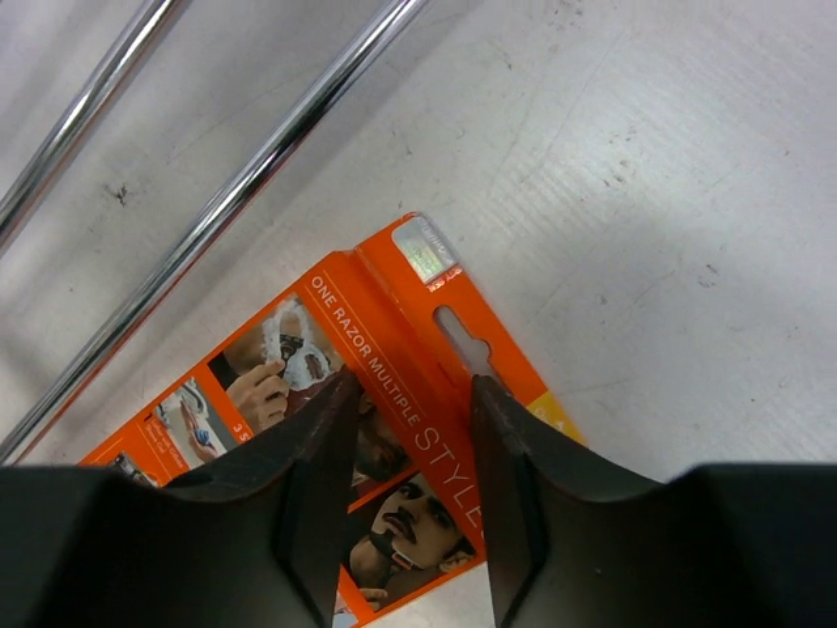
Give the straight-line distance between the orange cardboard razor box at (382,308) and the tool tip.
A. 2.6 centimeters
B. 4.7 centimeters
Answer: A
